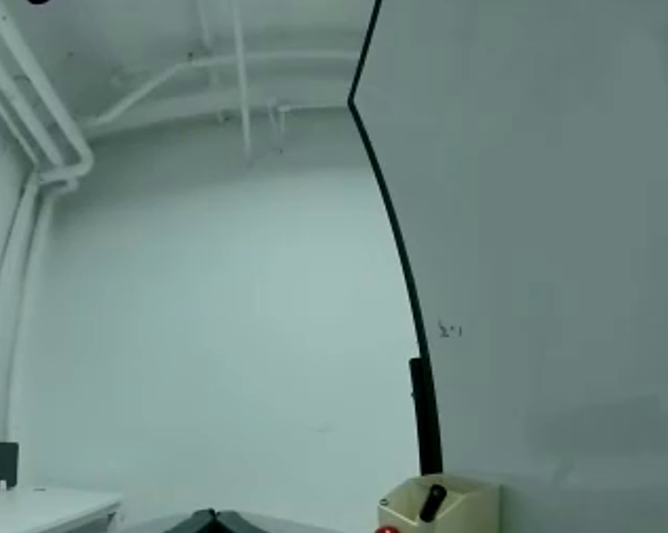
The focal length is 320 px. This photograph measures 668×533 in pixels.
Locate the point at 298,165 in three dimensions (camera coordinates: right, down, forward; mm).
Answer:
(-239, -757, 2442)

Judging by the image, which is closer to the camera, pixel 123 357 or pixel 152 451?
pixel 152 451

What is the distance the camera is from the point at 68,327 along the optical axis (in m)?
1.524

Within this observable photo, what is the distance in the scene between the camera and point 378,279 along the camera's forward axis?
2.124 meters

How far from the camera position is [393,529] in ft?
0.967

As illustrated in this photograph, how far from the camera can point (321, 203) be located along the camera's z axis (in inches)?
90.99

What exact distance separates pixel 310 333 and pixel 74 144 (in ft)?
6.415

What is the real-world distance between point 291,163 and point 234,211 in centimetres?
60.7

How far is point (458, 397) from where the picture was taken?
1.340 feet

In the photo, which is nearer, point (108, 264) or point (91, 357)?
point (91, 357)

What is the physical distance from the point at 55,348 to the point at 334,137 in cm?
259.2

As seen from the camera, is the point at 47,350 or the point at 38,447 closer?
the point at 38,447

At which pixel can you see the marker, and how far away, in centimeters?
[435, 500], 26.1 centimeters

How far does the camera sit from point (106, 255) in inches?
71.12

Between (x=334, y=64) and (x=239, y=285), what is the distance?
1.807 meters

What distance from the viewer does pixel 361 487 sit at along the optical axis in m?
1.543

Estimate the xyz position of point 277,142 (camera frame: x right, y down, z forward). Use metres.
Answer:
(-0.399, -0.986, 2.526)

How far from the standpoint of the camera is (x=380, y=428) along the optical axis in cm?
171.2
